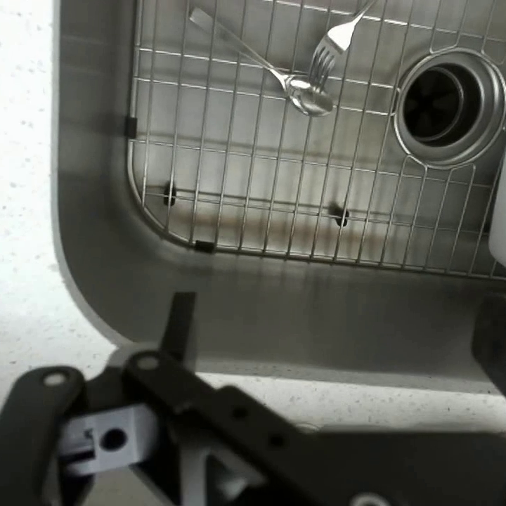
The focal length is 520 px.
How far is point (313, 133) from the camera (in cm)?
53.6
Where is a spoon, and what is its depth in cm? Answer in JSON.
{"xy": [310, 99], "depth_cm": 52.2}
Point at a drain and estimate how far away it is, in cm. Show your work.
Location: (450, 106)
Edges: (448, 51), (452, 167)
Span in pixels = √((452 - 448)² + (167 - 51)²) = 116 px
True span ≈ 11.9 cm
Depth = focal length × true span / span in pixels = 520 × 11.9 / 116 = 53.3 cm
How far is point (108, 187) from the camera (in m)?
0.498
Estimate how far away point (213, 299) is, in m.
0.479
